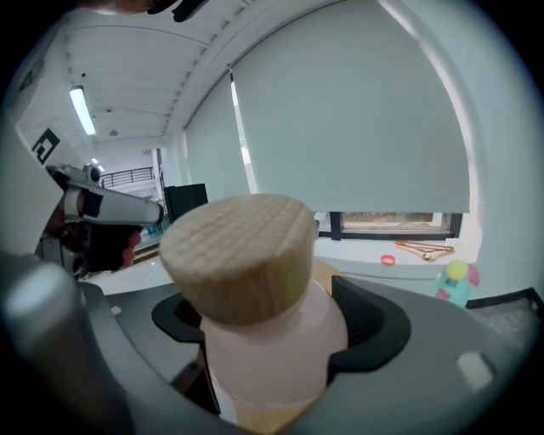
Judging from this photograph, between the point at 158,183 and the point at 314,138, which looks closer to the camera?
the point at 314,138

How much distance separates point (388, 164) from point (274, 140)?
886 millimetres

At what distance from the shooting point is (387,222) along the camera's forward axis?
33.44 inches

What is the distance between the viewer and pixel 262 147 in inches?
44.91

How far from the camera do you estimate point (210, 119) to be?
155.0cm

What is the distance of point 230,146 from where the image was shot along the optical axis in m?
1.414

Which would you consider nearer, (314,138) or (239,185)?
(314,138)

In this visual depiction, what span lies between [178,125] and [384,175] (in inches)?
140.26

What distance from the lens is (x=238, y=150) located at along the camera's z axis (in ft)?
4.437

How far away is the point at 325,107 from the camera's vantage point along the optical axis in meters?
0.707

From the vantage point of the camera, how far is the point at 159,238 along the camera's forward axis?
2804 mm

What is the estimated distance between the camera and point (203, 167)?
195.0 centimetres

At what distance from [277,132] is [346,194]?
0.767m

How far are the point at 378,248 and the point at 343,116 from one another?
0.900 m

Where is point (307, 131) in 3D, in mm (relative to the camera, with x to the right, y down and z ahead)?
(248, -628, 849)

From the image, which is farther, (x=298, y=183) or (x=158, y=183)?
(x=158, y=183)

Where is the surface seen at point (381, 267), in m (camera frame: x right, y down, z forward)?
(0.591, 0.292, 0.555)
